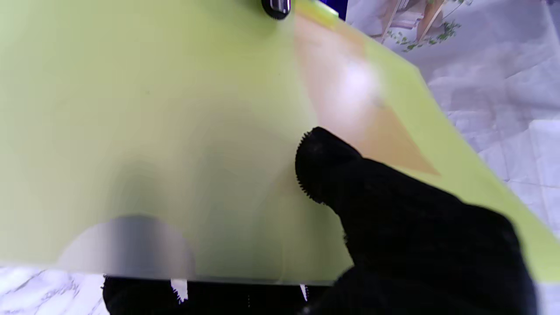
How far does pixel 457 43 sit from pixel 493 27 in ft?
0.479

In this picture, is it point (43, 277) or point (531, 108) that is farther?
point (531, 108)

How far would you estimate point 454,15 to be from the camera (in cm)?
90.5

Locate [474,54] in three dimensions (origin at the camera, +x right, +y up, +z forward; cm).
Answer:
(68.2, 36.0, 80.4)

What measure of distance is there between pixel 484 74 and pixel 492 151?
0.300 m

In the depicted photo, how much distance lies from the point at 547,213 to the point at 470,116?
11.89 inches

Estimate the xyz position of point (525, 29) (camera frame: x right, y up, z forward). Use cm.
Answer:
(87.9, 45.9, 81.6)

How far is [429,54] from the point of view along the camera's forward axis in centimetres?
85.0

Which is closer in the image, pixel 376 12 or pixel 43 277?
pixel 43 277

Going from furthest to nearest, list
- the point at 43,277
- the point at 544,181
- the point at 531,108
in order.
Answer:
1. the point at 531,108
2. the point at 544,181
3. the point at 43,277

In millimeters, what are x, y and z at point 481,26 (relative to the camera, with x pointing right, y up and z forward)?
(753, 486, 855)

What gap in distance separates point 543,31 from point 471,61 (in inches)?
11.46

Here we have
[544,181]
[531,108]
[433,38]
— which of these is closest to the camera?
[544,181]

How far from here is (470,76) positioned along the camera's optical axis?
76.8cm

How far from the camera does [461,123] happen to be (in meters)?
0.686

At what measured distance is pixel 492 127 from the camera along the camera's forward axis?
2.182 feet

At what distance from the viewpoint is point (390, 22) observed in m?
0.924

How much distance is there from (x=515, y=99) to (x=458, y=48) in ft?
0.846

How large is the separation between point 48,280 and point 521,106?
3.633 ft

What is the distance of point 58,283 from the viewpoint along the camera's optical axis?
11.08 inches

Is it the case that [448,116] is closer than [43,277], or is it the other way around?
[43,277]

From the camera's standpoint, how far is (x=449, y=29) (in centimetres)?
88.7

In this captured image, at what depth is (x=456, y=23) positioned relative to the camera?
890mm
